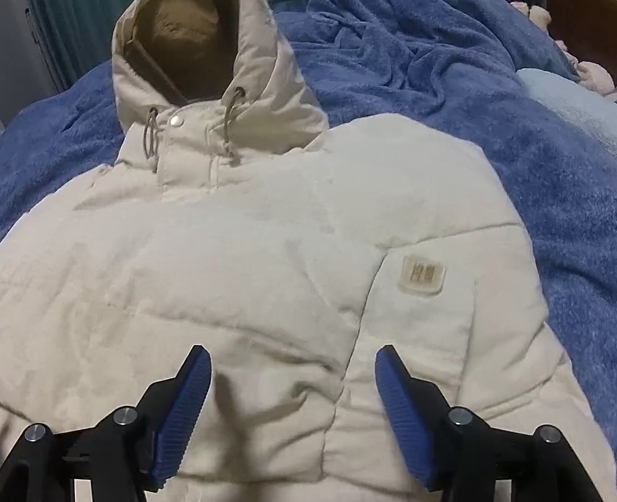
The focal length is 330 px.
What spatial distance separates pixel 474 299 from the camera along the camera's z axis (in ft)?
0.523

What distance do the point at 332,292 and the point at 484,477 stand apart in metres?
0.113

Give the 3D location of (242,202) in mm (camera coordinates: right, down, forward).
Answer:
(-46, -34, 226)

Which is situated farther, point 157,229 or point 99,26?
point 99,26

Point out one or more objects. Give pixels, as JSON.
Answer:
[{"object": "blue blanket", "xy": [613, 322]}]

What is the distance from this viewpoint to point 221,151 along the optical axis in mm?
309

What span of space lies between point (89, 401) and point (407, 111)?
45.1cm

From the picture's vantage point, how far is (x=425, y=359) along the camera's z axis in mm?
137

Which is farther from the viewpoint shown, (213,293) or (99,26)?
(99,26)

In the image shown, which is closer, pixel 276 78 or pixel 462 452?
pixel 462 452

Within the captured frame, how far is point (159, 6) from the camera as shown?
30.2cm

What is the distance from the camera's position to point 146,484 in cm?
5.5

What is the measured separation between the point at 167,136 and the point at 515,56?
0.611m

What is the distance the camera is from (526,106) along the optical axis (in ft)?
1.029

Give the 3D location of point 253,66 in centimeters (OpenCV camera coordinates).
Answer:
(-4.9, -17.4, 26.9)

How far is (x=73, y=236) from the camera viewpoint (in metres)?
0.202

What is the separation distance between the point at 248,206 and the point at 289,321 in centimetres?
10.5

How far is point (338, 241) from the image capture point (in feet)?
0.585
